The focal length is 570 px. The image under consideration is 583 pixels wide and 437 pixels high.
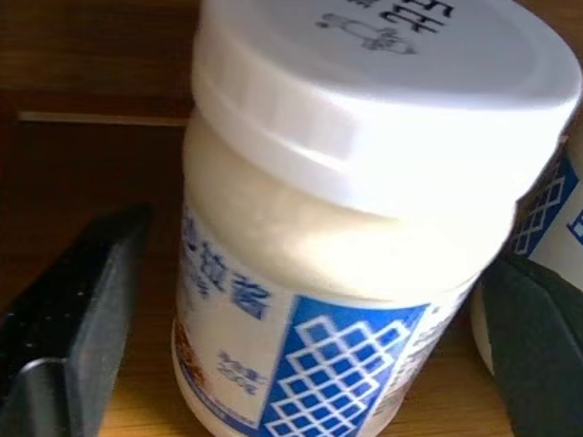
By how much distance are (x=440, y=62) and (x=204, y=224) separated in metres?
0.045

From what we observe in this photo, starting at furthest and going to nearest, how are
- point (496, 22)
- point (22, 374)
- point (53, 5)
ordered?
point (53, 5)
point (496, 22)
point (22, 374)

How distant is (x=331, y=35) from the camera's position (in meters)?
0.078

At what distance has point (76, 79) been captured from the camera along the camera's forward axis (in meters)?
0.215

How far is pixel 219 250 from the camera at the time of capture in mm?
94

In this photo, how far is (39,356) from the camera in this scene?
2.64 inches

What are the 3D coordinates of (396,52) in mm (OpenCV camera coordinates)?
(14, -23, 77)

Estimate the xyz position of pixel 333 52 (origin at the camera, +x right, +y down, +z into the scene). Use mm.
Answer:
(5, -22, 74)

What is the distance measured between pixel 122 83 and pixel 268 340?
0.153 m

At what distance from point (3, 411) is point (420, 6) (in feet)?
0.270

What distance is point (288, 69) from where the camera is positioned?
6.9 cm

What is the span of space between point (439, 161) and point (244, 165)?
0.028 metres

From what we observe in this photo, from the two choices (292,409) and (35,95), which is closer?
(292,409)

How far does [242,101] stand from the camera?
0.074 m

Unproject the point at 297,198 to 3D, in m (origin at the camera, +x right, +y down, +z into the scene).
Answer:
(0.001, -0.003, 0.081)

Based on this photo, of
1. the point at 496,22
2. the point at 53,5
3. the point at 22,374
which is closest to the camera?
the point at 22,374

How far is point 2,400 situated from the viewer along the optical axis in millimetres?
63

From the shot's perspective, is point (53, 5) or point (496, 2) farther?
point (53, 5)

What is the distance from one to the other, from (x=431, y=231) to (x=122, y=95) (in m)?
0.171

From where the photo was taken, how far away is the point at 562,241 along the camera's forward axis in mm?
133

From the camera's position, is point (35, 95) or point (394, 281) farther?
point (35, 95)

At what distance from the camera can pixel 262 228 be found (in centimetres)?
8.6

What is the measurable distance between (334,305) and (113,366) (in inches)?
1.41
